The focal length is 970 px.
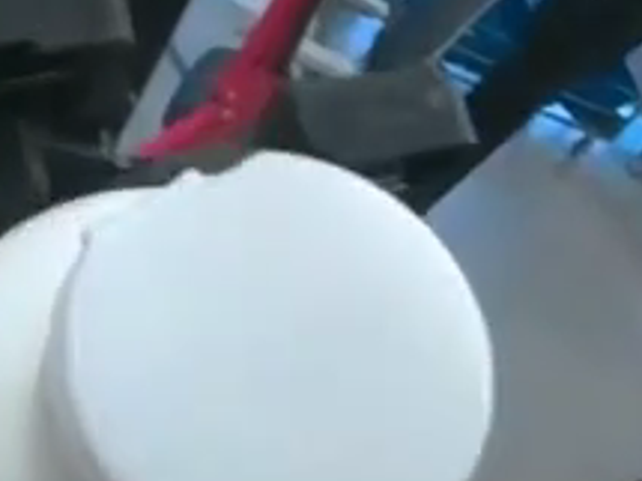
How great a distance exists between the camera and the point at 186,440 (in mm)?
71

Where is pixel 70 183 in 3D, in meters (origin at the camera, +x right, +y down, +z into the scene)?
(-0.048, -0.011, 0.181)

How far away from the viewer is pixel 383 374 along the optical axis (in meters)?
0.078

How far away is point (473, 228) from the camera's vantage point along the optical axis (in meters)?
4.047

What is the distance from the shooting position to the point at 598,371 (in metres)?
3.609

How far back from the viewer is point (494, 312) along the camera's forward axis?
11.574ft

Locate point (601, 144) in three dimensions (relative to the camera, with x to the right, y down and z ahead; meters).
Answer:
(1.493, -0.503, 5.904)

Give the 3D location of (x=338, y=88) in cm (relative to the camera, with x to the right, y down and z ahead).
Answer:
(0.2, -2.8, 19.0)

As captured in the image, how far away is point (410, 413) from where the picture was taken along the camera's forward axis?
78 millimetres

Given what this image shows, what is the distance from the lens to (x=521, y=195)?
4743 mm

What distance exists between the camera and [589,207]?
5.136 metres

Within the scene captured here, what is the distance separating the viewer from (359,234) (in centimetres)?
8.1

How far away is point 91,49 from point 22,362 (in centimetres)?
6.7
